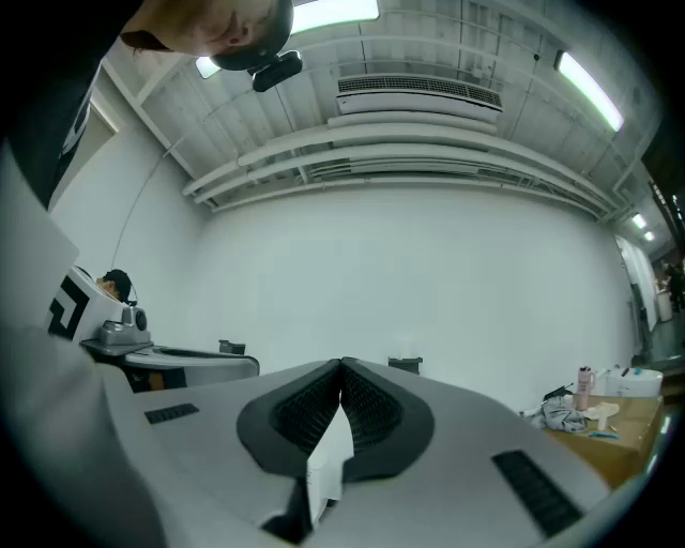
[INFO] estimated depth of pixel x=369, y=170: 132.5 centimeters
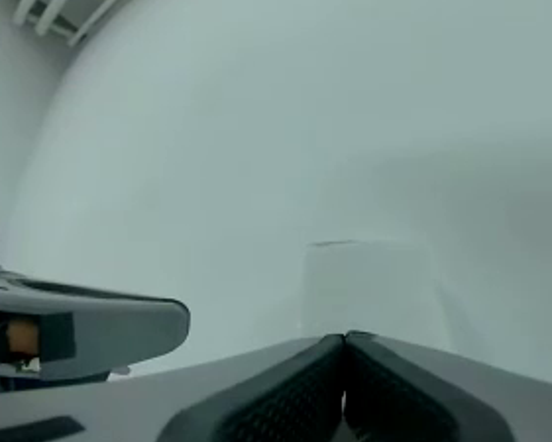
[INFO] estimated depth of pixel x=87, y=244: 64.8 centimeters
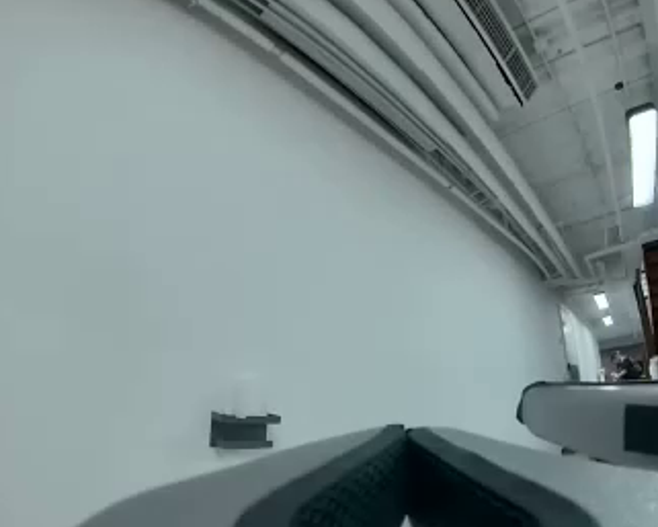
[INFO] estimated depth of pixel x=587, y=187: 211.8 centimeters
